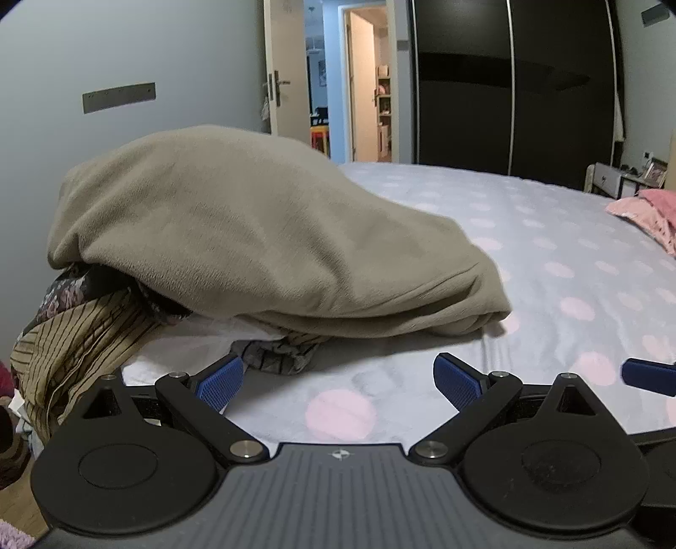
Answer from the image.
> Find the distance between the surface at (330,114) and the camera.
3.264 meters
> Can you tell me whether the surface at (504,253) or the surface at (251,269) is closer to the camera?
The surface at (251,269)
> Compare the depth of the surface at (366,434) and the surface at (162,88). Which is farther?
The surface at (162,88)
